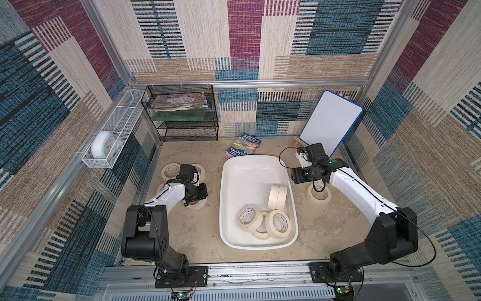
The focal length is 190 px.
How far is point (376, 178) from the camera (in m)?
0.96
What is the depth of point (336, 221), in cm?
88.8
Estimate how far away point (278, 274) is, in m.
0.76
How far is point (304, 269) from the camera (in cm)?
77.1
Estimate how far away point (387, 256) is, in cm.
43.3
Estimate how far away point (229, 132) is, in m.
1.24
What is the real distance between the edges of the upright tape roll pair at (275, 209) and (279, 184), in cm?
11.2
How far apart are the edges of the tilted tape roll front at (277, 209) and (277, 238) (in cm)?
12.1
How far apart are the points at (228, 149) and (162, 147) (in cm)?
42.6
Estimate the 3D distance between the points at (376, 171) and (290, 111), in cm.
54.7
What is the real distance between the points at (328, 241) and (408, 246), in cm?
42.2
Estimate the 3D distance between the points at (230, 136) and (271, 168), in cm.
37.6
